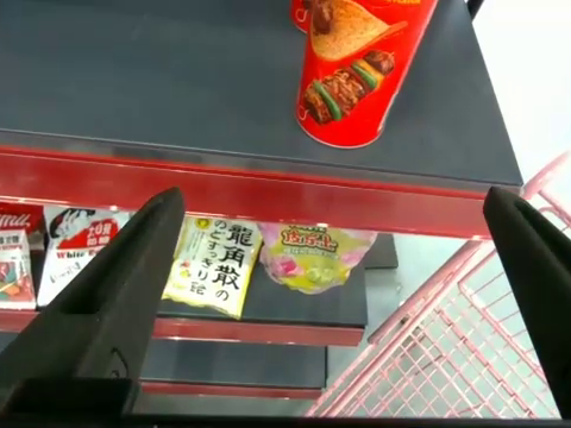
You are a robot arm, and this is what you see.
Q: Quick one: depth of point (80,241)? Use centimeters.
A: 61.9 cm.
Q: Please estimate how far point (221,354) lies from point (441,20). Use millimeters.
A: 870 mm.
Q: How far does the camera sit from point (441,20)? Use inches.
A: 14.7 in.
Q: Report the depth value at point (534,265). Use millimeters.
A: 92 mm.
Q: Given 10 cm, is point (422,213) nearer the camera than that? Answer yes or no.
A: No.
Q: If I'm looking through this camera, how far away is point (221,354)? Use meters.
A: 0.980 m.
